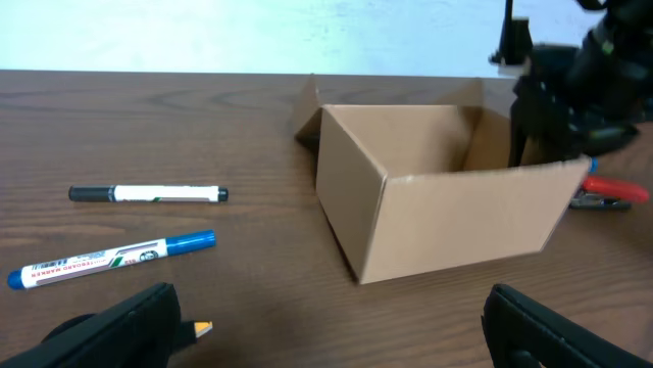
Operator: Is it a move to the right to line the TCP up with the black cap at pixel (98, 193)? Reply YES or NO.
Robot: NO
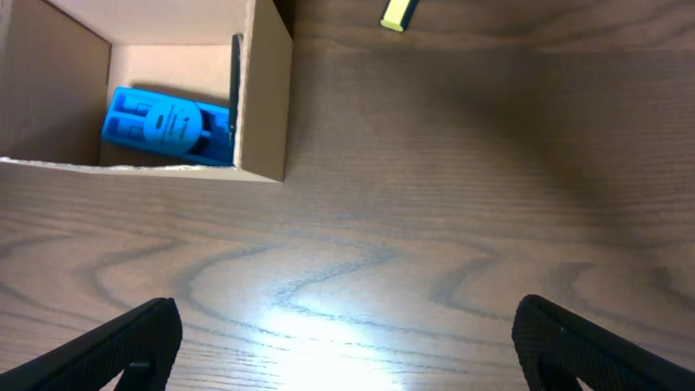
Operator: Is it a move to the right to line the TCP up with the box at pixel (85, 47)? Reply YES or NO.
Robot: NO
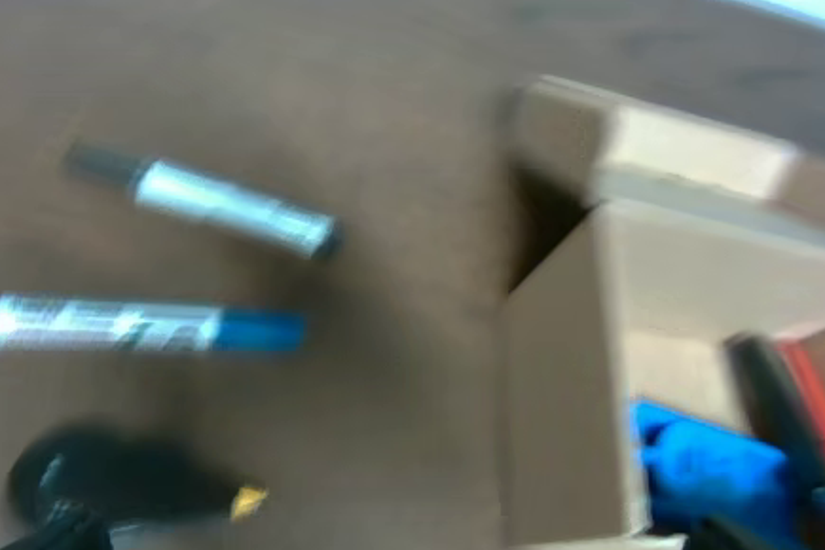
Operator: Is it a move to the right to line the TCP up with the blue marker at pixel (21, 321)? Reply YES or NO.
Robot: NO
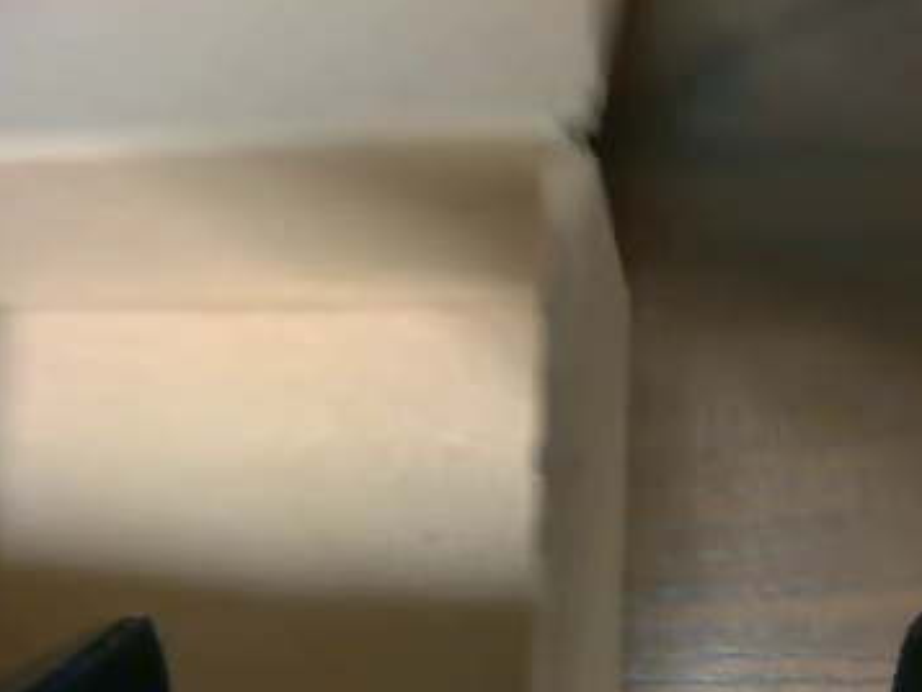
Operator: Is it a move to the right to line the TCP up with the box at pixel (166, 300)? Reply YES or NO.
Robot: NO
